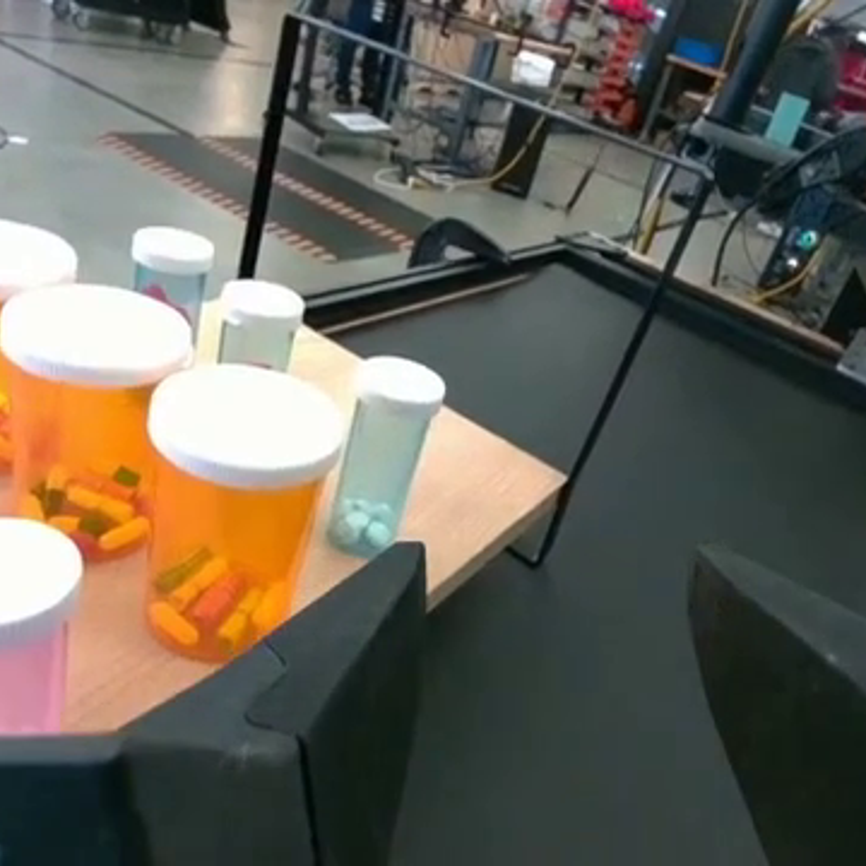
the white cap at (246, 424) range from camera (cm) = 18.6
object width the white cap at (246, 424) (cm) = 4.4
